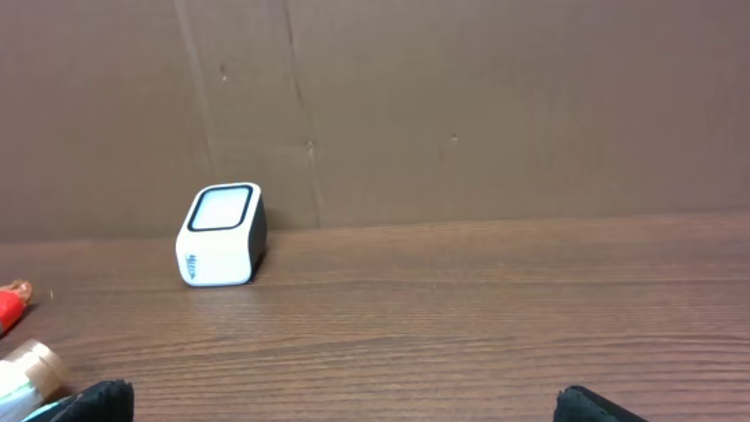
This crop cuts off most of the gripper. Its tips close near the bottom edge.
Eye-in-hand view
Can you tell me the distance from the gripper's fingers to the gold cap at (35,359)? No need to be exact. Spell it out.

Thirty-six centimetres.

